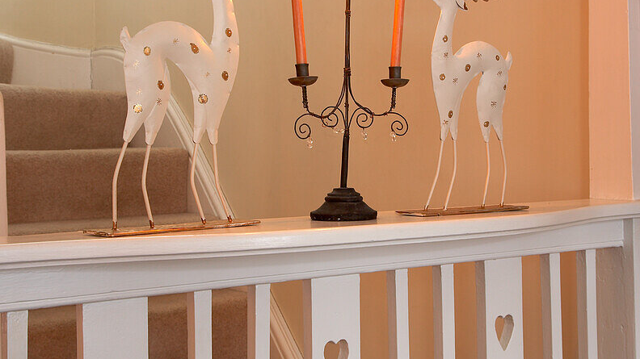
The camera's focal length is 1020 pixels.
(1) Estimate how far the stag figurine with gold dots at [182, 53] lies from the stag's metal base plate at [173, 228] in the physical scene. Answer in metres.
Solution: 0.24 m
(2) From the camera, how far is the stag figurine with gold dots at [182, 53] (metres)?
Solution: 1.38 m
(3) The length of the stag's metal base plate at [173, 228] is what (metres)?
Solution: 0.23 m
